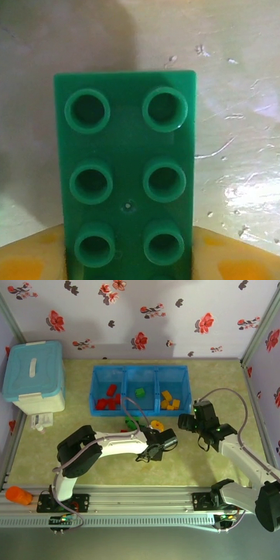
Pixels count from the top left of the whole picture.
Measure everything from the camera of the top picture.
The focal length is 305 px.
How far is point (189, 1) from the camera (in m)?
0.086
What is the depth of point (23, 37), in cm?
9.0
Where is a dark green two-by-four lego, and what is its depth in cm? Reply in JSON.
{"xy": [127, 199], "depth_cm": 7.3}
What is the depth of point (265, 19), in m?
0.086
